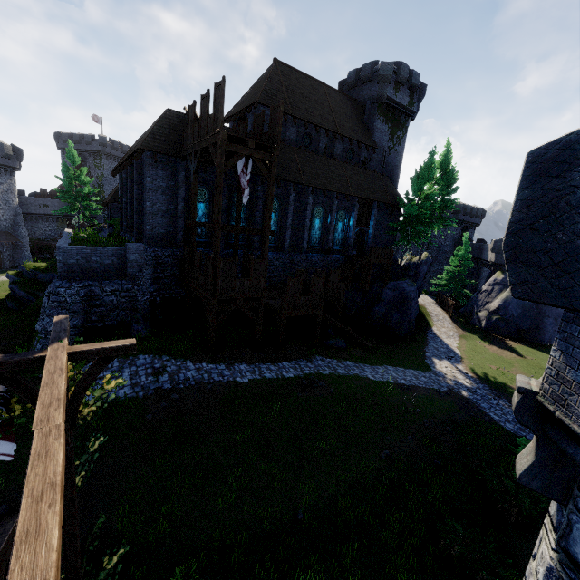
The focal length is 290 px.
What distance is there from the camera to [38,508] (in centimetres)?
234

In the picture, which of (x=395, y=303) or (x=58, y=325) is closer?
(x=58, y=325)

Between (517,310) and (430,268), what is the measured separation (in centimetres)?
2316

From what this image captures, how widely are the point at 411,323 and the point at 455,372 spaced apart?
26.3 ft

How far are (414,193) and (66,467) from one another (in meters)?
32.0

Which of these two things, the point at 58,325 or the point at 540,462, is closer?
the point at 540,462

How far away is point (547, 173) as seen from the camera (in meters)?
3.39

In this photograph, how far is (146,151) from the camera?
18.2 m

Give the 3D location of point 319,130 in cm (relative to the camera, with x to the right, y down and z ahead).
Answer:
(288, -1562, 2831)

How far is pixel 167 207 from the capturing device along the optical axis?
19375 mm

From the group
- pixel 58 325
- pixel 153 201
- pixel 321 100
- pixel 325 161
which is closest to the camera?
pixel 58 325

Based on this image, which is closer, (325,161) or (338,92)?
(325,161)

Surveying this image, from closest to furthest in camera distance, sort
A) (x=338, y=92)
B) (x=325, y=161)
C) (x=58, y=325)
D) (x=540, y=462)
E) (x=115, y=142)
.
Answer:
(x=540, y=462), (x=58, y=325), (x=325, y=161), (x=338, y=92), (x=115, y=142)

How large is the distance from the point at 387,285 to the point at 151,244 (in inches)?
866

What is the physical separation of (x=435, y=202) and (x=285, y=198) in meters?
15.6

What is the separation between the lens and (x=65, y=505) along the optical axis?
547 cm

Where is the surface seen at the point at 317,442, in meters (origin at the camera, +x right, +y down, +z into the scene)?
(1.24, 6.85, 13.01)

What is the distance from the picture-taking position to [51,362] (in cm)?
445

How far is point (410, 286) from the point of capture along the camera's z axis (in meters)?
29.6

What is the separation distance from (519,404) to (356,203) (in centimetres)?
2704

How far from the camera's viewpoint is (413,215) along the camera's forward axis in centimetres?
3011

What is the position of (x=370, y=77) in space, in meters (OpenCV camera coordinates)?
(8.82, -23.38, 31.91)

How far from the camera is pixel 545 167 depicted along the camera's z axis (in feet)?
11.2
